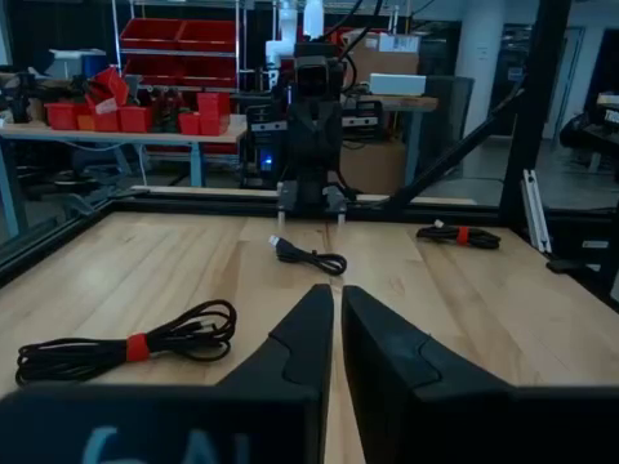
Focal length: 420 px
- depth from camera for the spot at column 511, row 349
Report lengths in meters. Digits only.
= 0.418
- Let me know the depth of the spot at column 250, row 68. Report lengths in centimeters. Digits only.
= 386.1
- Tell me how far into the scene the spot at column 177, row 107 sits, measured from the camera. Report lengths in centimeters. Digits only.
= 213.2
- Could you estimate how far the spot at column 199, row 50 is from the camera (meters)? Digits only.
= 3.816
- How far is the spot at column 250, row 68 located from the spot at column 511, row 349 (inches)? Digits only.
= 152.8
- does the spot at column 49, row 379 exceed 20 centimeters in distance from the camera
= Yes.
